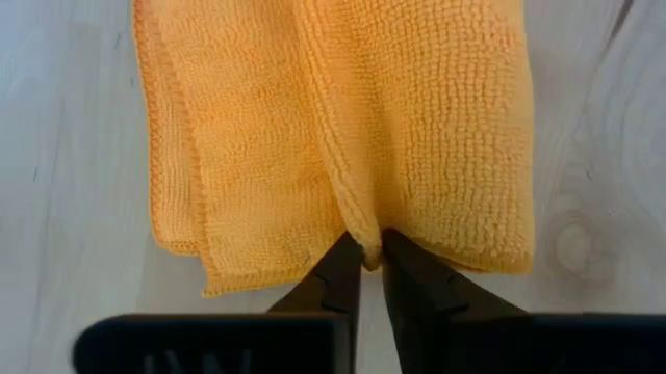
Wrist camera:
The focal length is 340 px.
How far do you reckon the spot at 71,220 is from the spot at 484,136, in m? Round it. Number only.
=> 0.16
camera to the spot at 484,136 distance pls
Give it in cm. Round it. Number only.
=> 9
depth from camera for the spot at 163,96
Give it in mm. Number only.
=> 122
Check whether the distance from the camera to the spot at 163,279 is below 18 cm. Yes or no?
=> Yes
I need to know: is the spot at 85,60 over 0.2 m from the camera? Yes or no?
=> No
